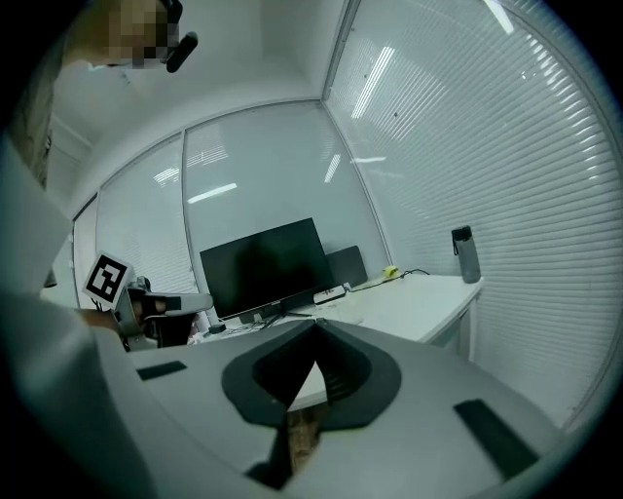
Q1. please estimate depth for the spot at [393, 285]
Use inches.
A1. 27.5 in or so.

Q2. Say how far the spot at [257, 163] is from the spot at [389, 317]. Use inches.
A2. It's about 44.9 in.

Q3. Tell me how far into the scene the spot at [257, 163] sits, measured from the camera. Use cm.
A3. Its depth is about 90.3 cm.

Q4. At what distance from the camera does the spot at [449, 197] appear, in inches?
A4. 18.4 in or so.

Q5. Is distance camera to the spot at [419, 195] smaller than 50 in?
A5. yes

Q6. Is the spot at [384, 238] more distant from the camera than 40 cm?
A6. yes

